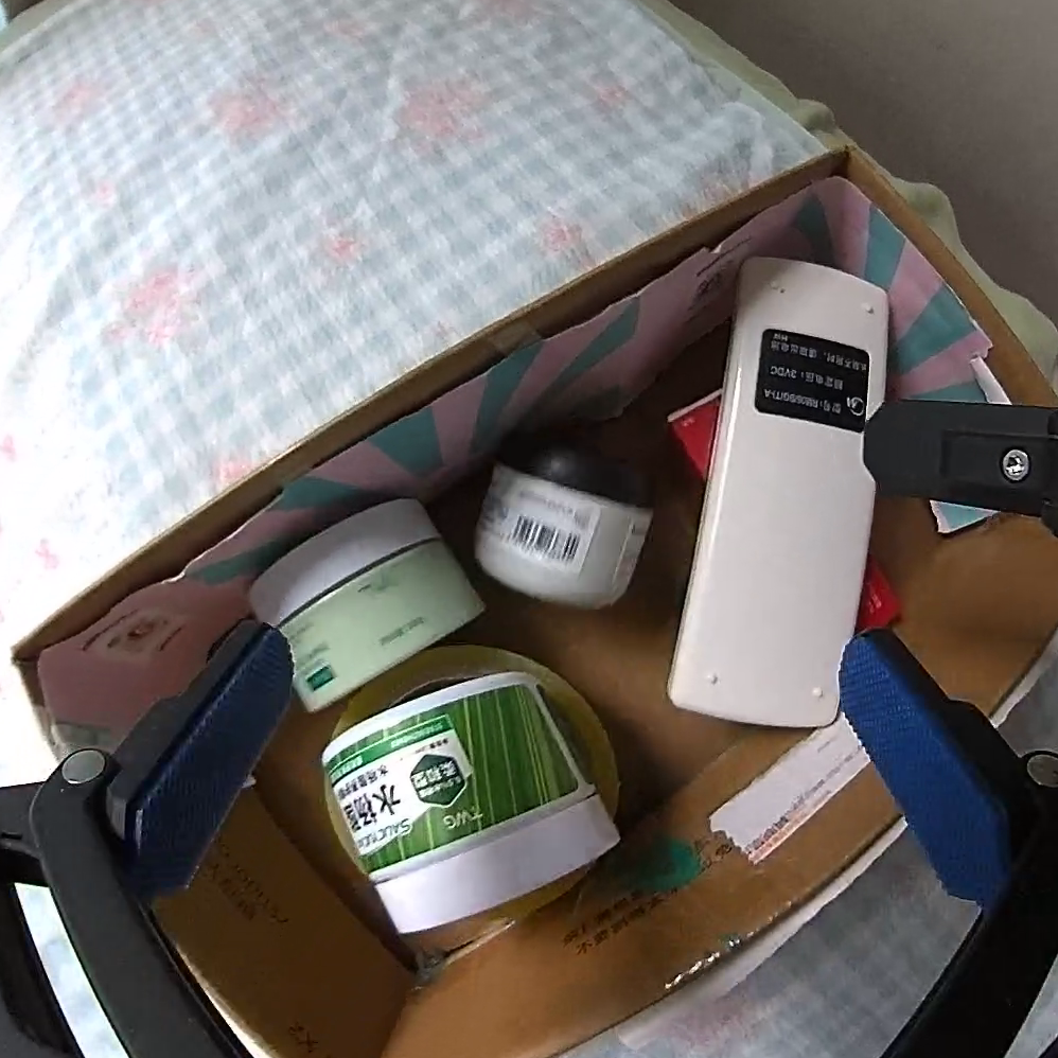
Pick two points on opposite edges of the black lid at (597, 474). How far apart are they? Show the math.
Actual size ≈ 4.9 cm
Opposite edges: (506, 444), (651, 493)
Apparent size = √((651 − 506)² + (493 − 444)²) = 153 px
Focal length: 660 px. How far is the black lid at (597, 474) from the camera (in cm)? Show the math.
Depth = focal length × actual size ÷ apparent size = 660 × 4.9 ÷ 153 = 21.1 cm
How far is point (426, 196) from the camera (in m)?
0.285
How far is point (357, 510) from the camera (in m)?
0.191
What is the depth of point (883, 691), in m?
0.092
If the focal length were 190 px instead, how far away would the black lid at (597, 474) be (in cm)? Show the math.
Depth = focal length × actual size ÷ apparent size = 190 × 4.9 ÷ 153 = 6.1 cm
